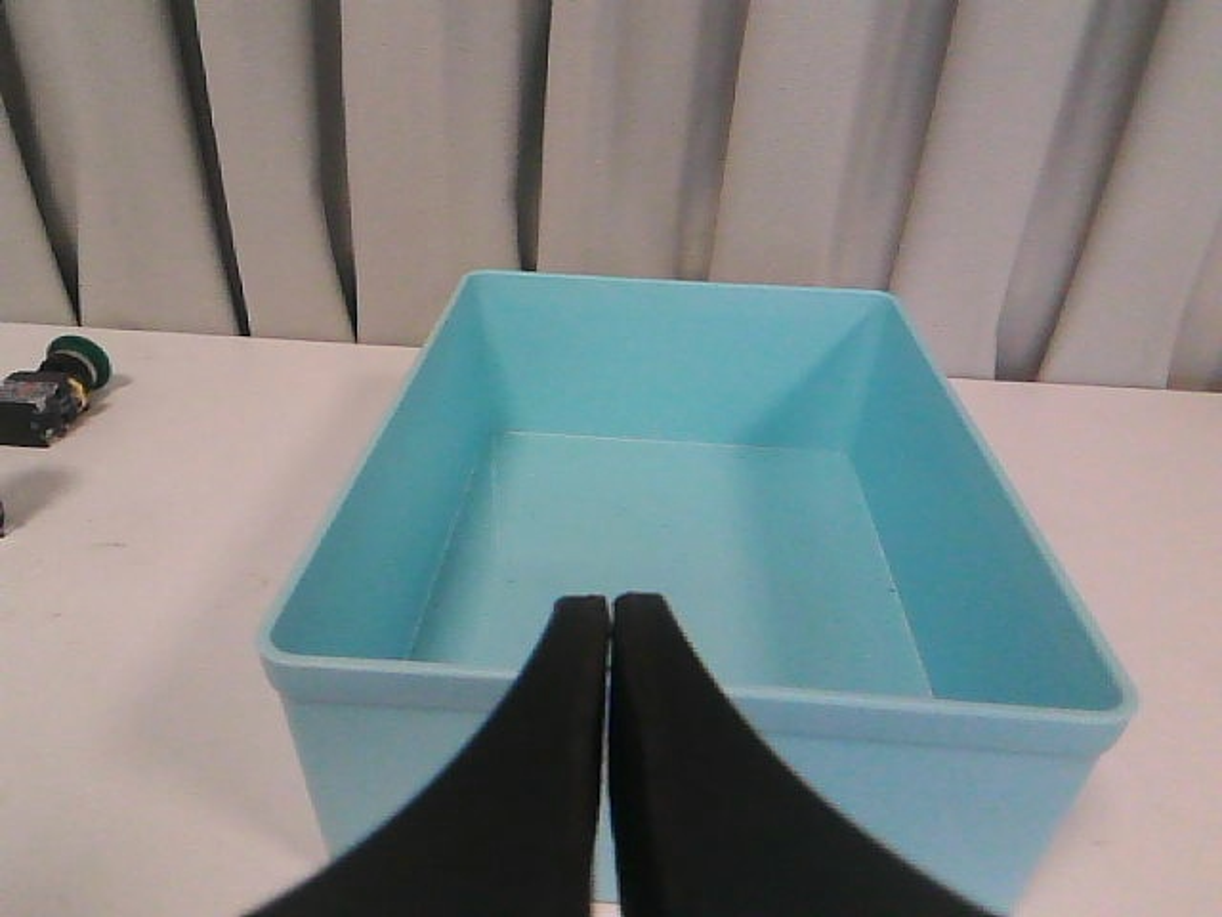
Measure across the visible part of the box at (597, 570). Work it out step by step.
Actual span ≈ 23.6 cm
Edge pixels: (316, 546), (1084, 613)
Span in pixels = sqrt((1084 - 316)^2 + (613 - 546)^2) = 771 px
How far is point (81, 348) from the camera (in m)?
0.580
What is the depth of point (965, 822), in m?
0.275
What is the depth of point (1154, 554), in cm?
49.6
